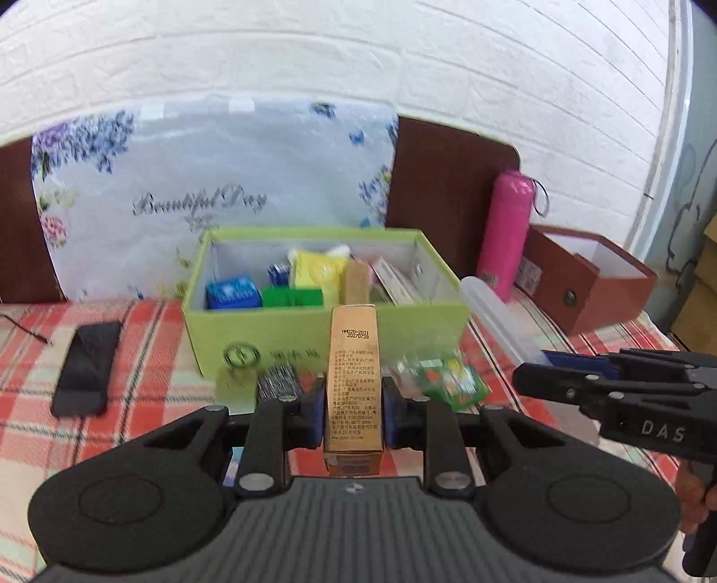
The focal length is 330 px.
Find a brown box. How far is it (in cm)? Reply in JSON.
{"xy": [352, 432], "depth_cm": 12.1}
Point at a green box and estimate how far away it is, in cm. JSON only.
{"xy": [227, 339], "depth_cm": 28.0}
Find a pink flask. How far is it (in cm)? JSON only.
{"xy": [514, 191], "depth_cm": 40.2}
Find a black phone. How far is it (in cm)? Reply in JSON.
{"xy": [80, 393], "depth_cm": 24.4}
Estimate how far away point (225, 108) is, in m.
0.304
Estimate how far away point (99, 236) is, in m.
0.333
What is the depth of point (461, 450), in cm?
7.2
